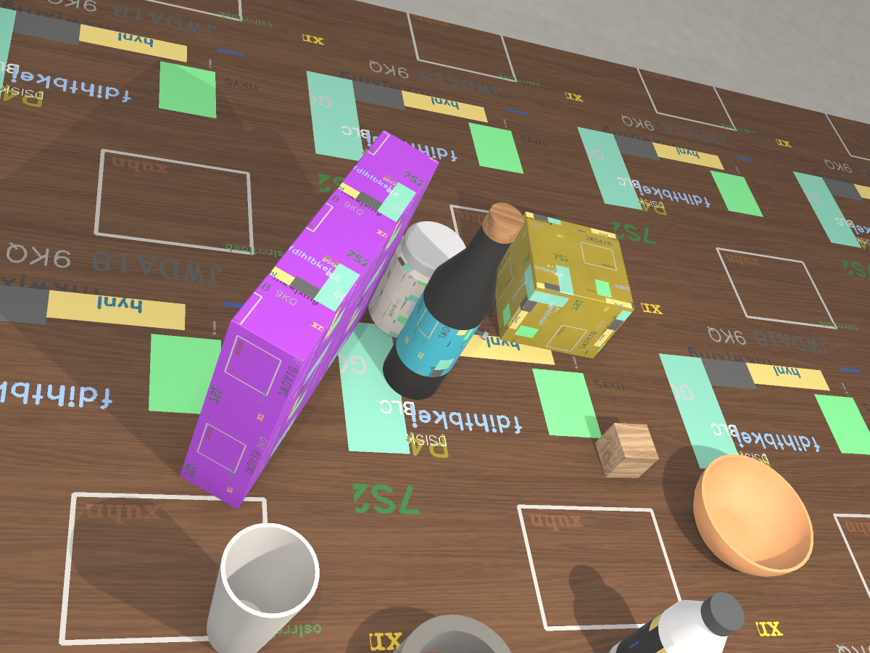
Question: Is the distance from the camera to the box at (302,318) smaller than the distance from the camera to the jar at (411,273)?
Answer: yes

Question: Camera-to-bottle at (687,627) range? Report lengths in centimeters.
Answer: roughly 71.5 centimeters

Question: What's the depth to the block at (626,450)? Report lengths in centimeters.
Answer: roughly 90.4 centimeters

Question: How far is the spot at (831,331) from where the picture was taken? Report lengths in centimeters.
Answer: roughly 122.2 centimeters

